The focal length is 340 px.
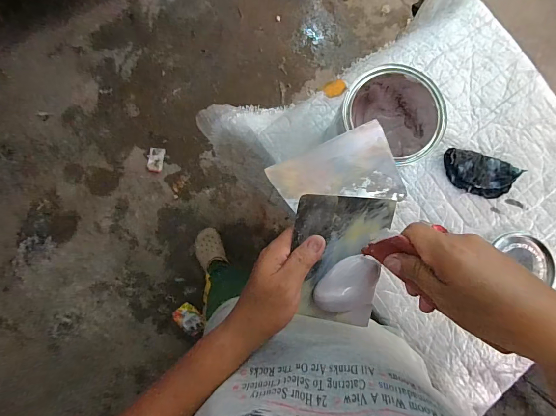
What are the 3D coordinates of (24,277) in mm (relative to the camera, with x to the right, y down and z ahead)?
(-1052, 288, 1390)

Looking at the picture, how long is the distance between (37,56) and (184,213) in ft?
3.19

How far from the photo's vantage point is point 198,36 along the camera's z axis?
1550 millimetres

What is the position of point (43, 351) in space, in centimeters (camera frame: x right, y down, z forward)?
(-98.1, 60.2, 140.6)

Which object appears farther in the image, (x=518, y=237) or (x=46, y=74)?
(x=46, y=74)

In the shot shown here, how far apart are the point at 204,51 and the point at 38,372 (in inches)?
61.68

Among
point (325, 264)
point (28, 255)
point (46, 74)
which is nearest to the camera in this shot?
point (325, 264)

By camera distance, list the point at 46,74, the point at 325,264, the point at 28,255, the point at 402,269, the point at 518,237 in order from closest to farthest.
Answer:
the point at 402,269
the point at 325,264
the point at 518,237
the point at 28,255
the point at 46,74

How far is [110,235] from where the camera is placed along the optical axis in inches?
57.41

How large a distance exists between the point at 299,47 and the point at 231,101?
409 millimetres

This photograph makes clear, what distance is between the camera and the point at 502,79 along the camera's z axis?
751mm

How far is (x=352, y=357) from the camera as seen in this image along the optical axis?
1.155 feet

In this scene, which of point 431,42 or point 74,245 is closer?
point 431,42

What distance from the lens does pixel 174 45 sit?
152.8cm

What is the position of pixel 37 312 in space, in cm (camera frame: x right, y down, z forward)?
(-99.8, 43.3, 139.3)

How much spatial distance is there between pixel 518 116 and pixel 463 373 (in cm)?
57.6

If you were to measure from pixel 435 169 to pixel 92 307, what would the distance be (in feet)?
4.68

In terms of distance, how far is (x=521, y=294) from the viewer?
0.25 meters

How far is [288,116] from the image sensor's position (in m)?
0.75

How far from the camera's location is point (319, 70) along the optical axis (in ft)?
5.11

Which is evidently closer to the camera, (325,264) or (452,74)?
(325,264)

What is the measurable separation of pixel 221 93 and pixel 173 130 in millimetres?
271

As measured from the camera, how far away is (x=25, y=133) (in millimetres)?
1487
